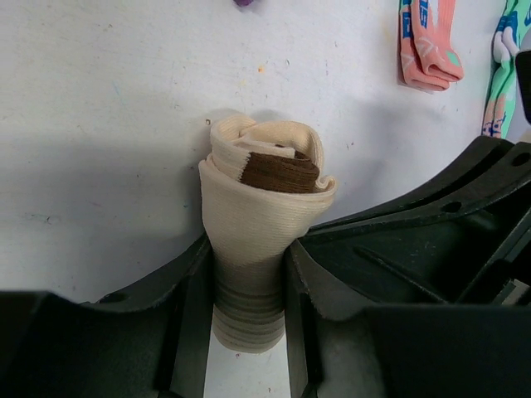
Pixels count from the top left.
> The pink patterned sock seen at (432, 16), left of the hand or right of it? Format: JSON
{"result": "right"}
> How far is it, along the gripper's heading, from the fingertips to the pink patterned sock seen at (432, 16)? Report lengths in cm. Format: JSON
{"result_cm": 20.9}
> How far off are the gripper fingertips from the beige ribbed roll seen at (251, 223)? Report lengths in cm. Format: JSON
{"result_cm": 3.3}
